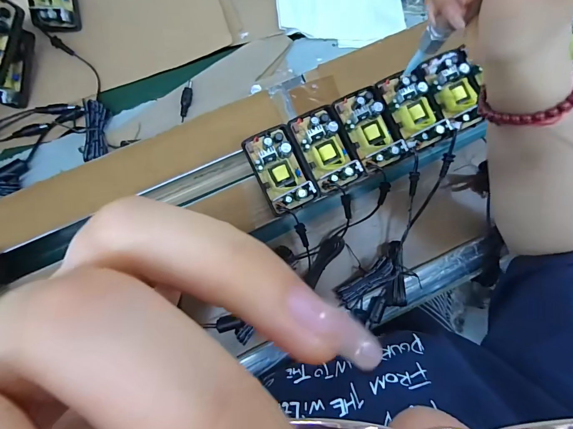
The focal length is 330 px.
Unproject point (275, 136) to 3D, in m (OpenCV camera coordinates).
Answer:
(-0.011, -0.075, 0.315)

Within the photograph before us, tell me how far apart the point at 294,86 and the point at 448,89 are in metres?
0.153

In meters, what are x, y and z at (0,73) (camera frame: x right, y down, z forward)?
(-0.284, -0.141, 0.328)

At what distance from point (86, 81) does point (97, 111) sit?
0.045 m

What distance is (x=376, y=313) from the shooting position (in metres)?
0.346

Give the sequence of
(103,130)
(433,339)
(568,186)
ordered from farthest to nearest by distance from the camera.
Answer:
(103,130) → (433,339) → (568,186)

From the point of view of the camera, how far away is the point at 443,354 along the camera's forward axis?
292 mm

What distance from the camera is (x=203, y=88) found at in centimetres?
36.9

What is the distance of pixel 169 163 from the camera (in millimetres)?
326

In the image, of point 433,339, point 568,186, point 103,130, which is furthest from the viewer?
point 103,130

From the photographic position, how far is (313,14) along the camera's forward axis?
15.08 inches

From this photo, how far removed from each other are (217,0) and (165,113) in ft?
0.478

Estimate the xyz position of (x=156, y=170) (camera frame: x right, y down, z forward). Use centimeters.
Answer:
(-12.8, -4.3, 32.3)

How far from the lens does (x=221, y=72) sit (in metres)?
0.374

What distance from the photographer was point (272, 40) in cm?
38.2

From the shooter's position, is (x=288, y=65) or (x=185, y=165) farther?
(x=288, y=65)

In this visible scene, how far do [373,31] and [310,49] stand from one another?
0.079 m

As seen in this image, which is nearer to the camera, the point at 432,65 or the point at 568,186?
the point at 568,186

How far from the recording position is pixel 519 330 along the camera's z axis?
10.93 inches

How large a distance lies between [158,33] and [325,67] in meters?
0.191

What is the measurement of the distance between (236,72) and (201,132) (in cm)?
9.6

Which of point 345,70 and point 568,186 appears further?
point 345,70

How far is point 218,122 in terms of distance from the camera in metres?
0.331
